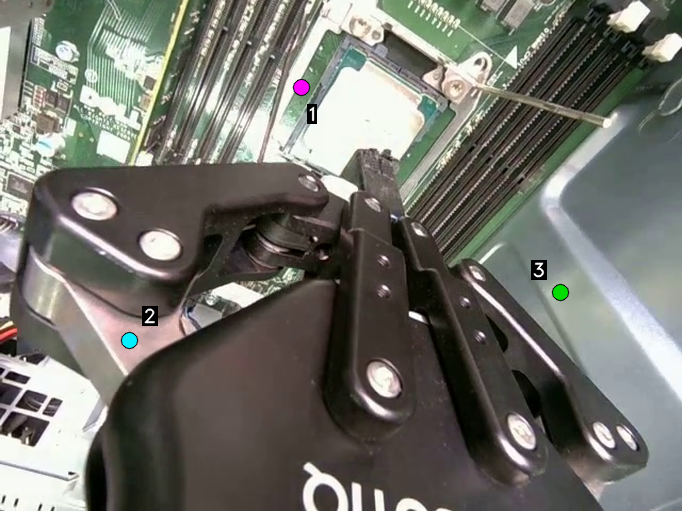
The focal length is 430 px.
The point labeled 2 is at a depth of 6.9 centimetres.
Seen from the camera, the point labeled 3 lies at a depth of 17.0 centimetres.
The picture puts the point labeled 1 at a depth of 17.8 centimetres.
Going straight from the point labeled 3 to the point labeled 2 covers 16.1 centimetres.
